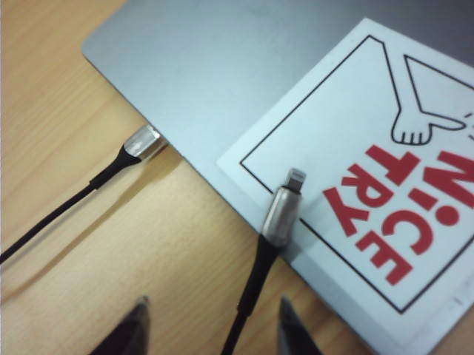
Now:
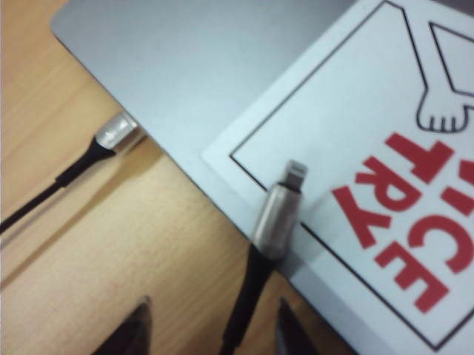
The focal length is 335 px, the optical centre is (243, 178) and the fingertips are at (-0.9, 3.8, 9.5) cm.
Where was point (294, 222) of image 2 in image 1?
[294, 218]
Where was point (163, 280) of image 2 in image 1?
[182, 267]
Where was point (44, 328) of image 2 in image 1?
[80, 308]
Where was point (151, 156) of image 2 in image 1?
[171, 162]
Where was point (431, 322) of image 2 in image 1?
[398, 292]
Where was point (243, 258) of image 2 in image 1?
[251, 246]
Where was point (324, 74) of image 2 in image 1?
[318, 97]
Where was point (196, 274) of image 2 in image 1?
[211, 261]
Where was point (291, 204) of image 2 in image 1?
[292, 203]
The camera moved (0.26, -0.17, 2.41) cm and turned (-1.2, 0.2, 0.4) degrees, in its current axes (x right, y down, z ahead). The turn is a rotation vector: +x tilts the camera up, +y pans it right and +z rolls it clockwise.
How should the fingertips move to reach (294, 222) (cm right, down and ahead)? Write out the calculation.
Same point in image 1: (294, 218)
Lens distortion: small, but the point shifts too little to triangulate reliably
Depth by eye ≈ 9.1 cm
Right of the camera = (x - centre x) · depth / focal length = (294 - 243) · 9.1 / 335 = 1.4 cm
Down from the camera = (y - centre y) · depth / focal length = (222 - 178) · 9.1 / 335 = 1.2 cm
Offset = (right, down, depth) - fingertips = (1.4, 1.2, 9.1) - (-0.9, 3.8, 9.5) = (2.3, -2.6, -0.4) cm
Between the fingers? no
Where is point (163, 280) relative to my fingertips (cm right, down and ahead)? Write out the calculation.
Same point in image 1: (182, 267)
Lens distortion: small
Without the rotation = (182, 267) rotated by (1.2, -0.2, -0.4) degrees = (182, 260)
Parallax in y = 260 - 280 = -20 px
Pixels from centre = 260 - 178 = 82 px
Depth = (focal length · move down - pixels from centre · move ahead) / parallax = (335 · (-0.17) - 82 · 2.41) / (-20) = (-56.95 - 197.62) / (-20) = -254.57 / (-20) = 12.7 cm
Right of the camera = (x - centre x) · depth / focal length = (163 - 243) · 12.7 / 335 = -3.0 cm
Down from the camera = (y - centre y) · depth / focal length = (280 - 178) · 12.7 / 335 = 3.9 cm
Offset = (right, down, depth) - fingertips = (-3.0, 3.9, 12.7) - (-0.9, 3.8, 9.5) = (-2.1, 0.1, 3.2) cm
Between the fingers? no
